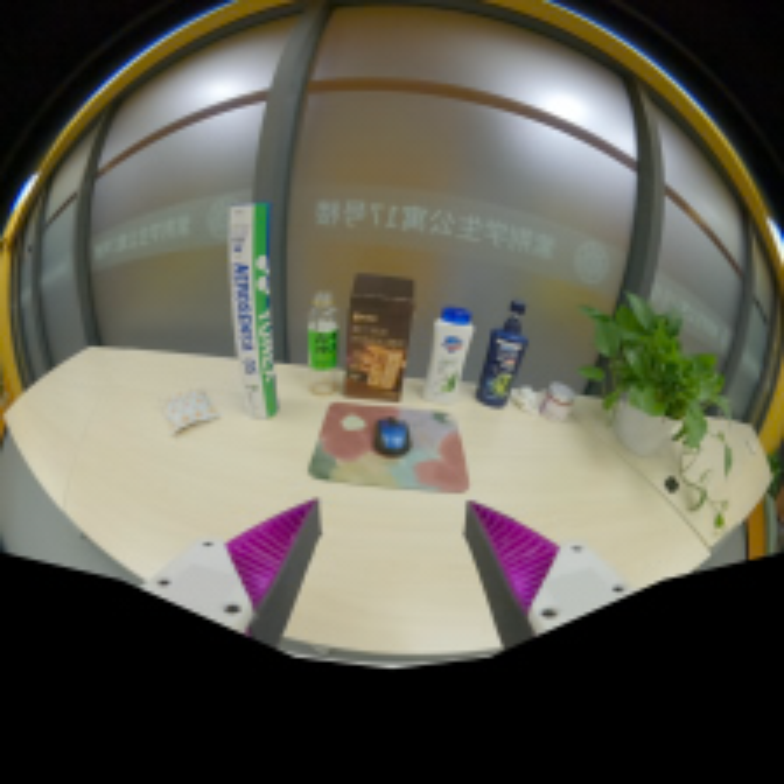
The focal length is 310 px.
camera-to-brown box distance (inches): 21.0
camera-to-green plant @ (645,362) distance (inches): 18.2
camera-to-dark blue bottle distance (inches): 23.0
